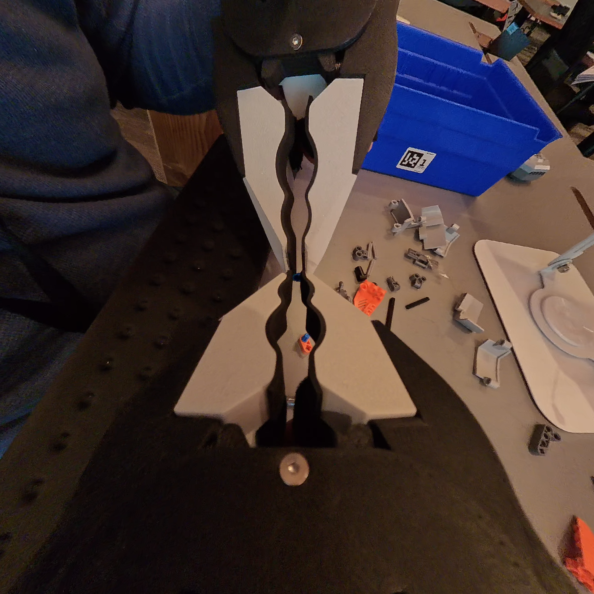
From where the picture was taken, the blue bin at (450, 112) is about 273 mm away.
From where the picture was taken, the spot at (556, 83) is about 1724 mm away.
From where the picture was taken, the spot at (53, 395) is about 145 mm away.
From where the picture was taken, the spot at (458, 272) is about 299 mm away.
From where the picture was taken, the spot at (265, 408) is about 71 mm away.
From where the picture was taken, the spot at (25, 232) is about 141 mm away.
